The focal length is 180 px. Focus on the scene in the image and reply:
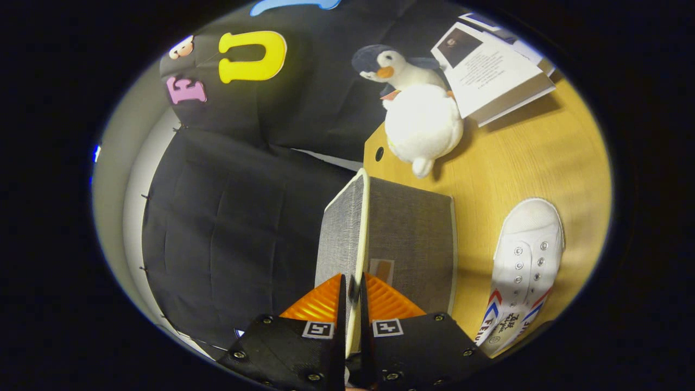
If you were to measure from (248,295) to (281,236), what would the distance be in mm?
454

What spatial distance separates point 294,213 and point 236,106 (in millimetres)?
744

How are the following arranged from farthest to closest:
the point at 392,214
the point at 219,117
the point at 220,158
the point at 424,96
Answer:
the point at 220,158 > the point at 219,117 > the point at 424,96 > the point at 392,214

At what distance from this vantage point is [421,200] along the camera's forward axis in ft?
0.72

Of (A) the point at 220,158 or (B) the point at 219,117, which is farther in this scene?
(A) the point at 220,158

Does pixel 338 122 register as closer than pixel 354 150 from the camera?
Yes

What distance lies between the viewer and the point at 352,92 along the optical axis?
0.54 meters

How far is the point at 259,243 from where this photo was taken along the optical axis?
2.768 feet

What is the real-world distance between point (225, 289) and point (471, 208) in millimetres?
1154

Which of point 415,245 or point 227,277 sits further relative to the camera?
point 227,277

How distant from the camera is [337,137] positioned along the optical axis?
0.86m

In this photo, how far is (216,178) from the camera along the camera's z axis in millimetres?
826

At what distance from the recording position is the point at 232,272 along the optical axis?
2.432 feet

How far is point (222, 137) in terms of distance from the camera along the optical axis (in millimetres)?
852

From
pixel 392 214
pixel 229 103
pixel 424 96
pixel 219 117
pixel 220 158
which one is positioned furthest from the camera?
pixel 220 158

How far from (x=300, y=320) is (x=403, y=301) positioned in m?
0.06

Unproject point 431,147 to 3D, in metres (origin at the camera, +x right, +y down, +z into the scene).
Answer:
(0.142, -0.112, 0.284)

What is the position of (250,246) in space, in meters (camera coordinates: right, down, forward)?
(-0.549, 0.270, 0.822)

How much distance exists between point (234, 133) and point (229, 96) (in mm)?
378

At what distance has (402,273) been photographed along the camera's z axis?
174mm

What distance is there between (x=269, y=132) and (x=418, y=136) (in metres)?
0.88

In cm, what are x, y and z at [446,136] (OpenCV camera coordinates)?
(16.0, -13.0, 25.6)

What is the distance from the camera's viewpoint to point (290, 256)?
2.885 ft
